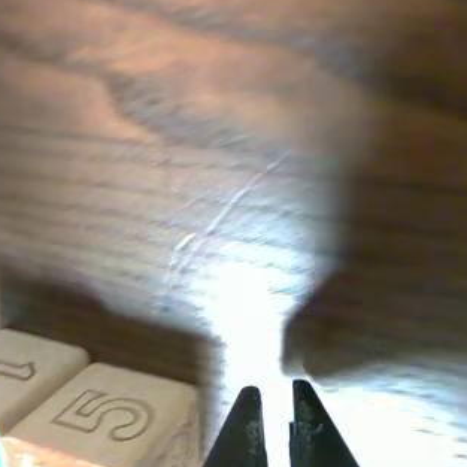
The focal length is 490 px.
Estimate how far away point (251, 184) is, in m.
0.096
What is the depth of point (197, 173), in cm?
9.9
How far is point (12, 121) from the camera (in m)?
0.109
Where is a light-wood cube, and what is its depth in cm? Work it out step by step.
Pixel: (103, 446)
Edge pixels: (5, 441), (199, 441)
Apparent span = 199 - 5 = 194 px
Real span ≈ 4.1 cm
Depth = focal length * real span / apparent span = 490 * 4.1 / 194 = 10.4 cm
